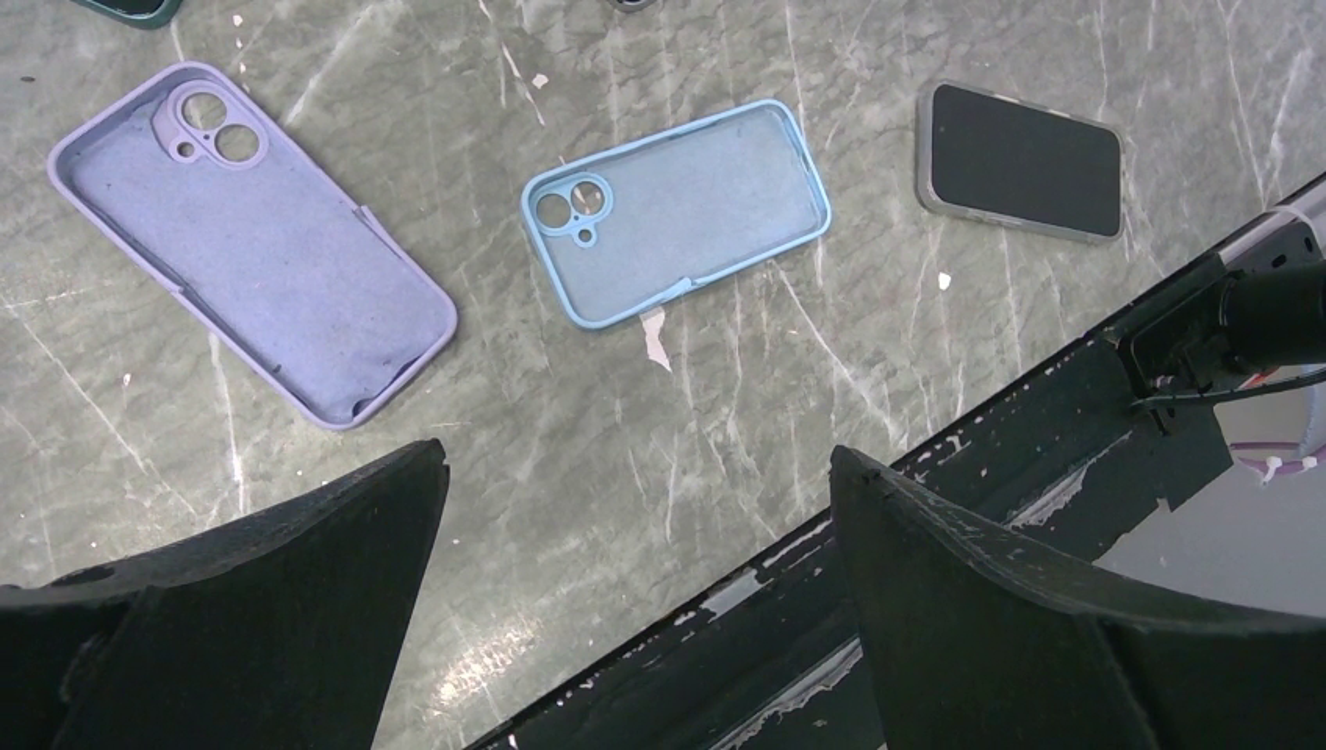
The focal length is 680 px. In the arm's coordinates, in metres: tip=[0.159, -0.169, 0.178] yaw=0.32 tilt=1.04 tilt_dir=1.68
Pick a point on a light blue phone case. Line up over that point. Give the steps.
Light blue phone case: at (706, 199)
Spot straight below the gripper: (529, 456)
Offset right in the image ~ 0.082 m
Offset up in the image ~ 0.130 m
Image right, in the arm's axes = (cos(yaw), sin(yaw)) = (cos(0.32), sin(0.32)) = (0.949, 0.315)
Image up, in the arm's axes = (-sin(yaw), cos(yaw)) = (-0.315, 0.949)
Move = offset right * image right + offset up * image up = 0.082 * (0.949, 0.315) + 0.130 * (-0.315, 0.949) = (0.037, 0.149) m
Goal = tip + move = (0.159, -0.169) + (0.037, 0.149) = (0.196, -0.020) m
Length of the move = sqrt(0.037**2 + 0.149**2) = 0.154 m
Already lined up (within 0.02 m)? 0.154 >= 0.02, so no
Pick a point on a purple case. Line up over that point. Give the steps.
Purple case: at (279, 258)
Spot straight below the gripper: (529, 456)
Offset right in the image ~ -0.107 m
Offset up in the image ~ 0.082 m
Image right, in the arm's axes = (cos(yaw), sin(yaw)) = (cos(0.32), sin(0.32)) = (0.949, 0.315)
Image up, in the arm's axes = (-sin(yaw), cos(yaw)) = (-0.315, 0.949)
Move = offset right * image right + offset up * image up = -0.107 * (0.949, 0.315) + 0.082 * (-0.315, 0.949) = (-0.127, 0.044) m
Goal = tip + move = (0.159, -0.169) + (-0.127, 0.044) = (0.032, -0.125) m
Length of the move = sqrt((-0.127)**2 + 0.044**2) = 0.134 m
Already lined up (within 0.02 m)? 0.134 >= 0.02, so no
